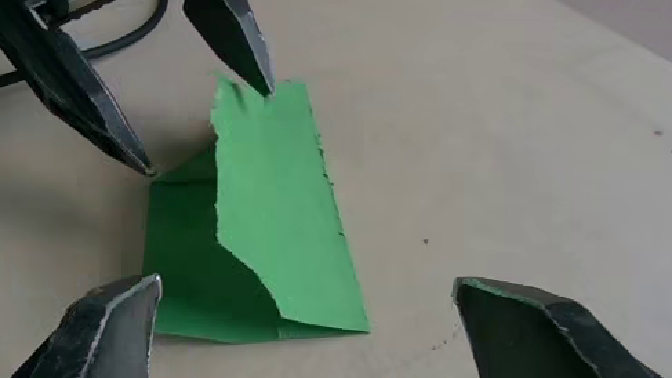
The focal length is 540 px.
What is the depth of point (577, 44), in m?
0.28
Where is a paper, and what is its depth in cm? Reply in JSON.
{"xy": [246, 247], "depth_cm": 16.7}
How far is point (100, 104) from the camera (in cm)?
17.6
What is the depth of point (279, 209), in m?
0.20
